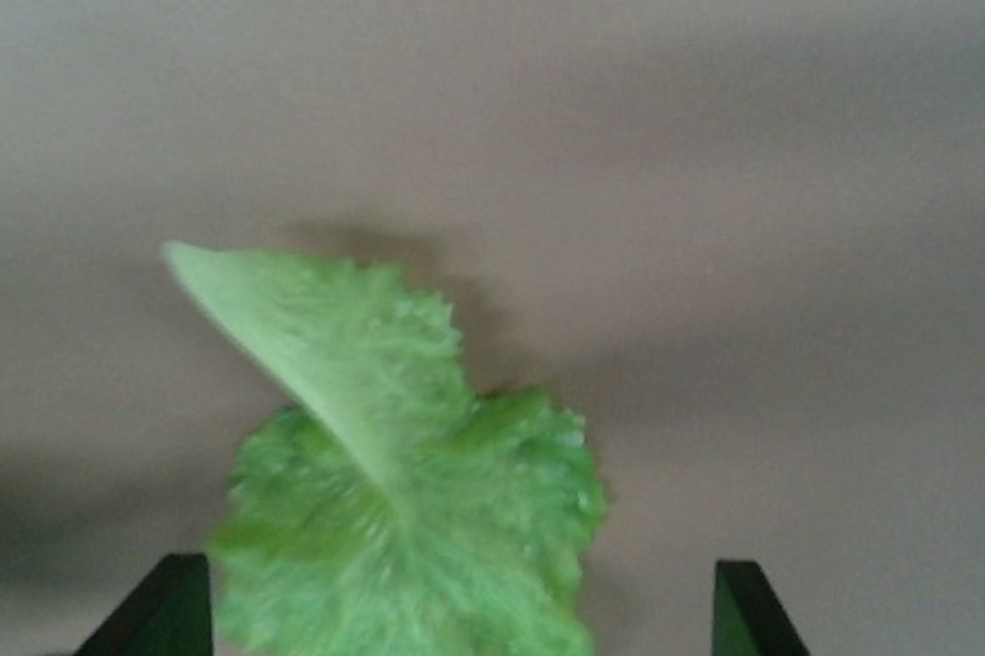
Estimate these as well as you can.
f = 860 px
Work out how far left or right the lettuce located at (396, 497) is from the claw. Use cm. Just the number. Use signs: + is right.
-2.3
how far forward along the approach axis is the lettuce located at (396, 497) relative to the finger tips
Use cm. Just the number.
6.3
